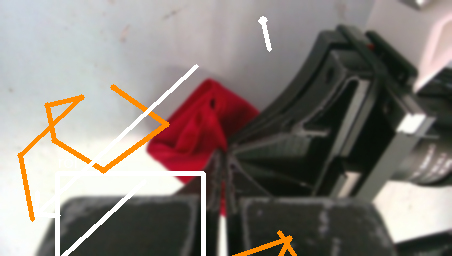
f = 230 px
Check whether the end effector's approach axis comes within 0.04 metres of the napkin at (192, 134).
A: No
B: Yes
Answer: B
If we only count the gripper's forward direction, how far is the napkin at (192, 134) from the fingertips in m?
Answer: 0.011 metres.
